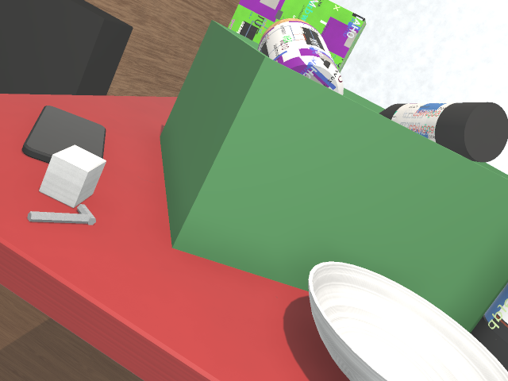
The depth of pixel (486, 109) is 480 millimeters.
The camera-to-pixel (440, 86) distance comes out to 2966 millimeters.
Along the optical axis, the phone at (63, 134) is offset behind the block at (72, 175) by 113 millimeters.
